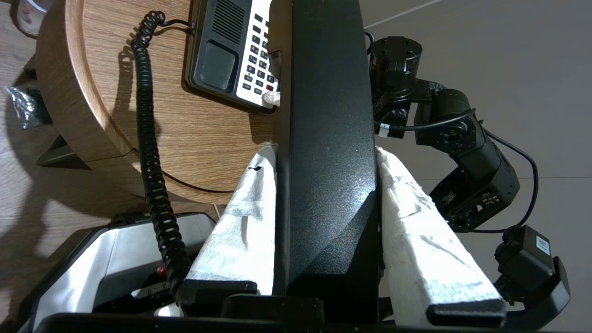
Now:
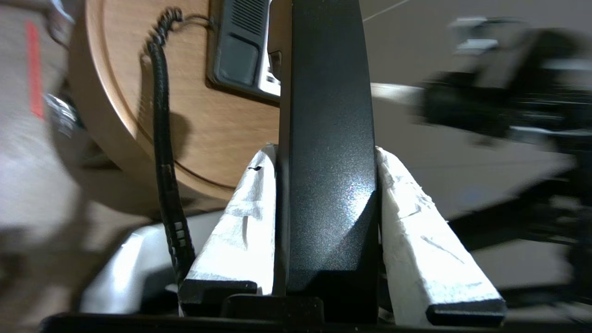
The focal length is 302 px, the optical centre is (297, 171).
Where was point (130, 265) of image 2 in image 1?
[91, 268]
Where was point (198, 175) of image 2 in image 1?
[172, 177]
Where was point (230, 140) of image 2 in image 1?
[204, 144]
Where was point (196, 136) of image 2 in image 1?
[171, 138]
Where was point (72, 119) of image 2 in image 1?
[36, 114]
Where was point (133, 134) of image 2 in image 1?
[107, 132]
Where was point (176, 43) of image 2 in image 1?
[157, 46]
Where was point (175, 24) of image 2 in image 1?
[157, 28]
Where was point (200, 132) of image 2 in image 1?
[175, 134]
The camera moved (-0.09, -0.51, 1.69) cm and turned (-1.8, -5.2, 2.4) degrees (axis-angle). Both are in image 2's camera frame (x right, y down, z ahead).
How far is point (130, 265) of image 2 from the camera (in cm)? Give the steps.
Same point in image 1: (91, 268)
Lens distortion: small
Without the rotation = (91, 268) rotated by (1.8, 5.2, -2.4) degrees = (134, 260)
Parallax in y = 260 - 265 = -5 px, too small to triangulate
Depth by eye ≈ 63.0 cm
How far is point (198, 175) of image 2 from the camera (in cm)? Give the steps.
Same point in image 1: (172, 177)
Lens distortion: small
Without the rotation = (172, 177) rotated by (1.8, 5.2, -2.4) degrees = (203, 172)
Parallax in x = 203 - 198 = 5 px, too small to triangulate
Depth by eye ≈ 38.3 cm
